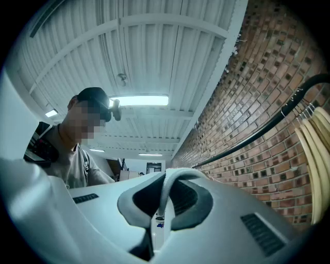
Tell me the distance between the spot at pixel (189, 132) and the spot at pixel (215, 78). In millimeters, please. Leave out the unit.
1338
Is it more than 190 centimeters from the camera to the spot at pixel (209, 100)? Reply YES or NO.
NO
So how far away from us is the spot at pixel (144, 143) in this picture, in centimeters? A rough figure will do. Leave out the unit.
326
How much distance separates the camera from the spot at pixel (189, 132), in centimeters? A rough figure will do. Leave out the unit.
195
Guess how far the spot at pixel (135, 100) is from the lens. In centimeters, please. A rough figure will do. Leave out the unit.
113
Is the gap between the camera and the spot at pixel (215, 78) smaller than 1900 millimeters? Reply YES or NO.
YES
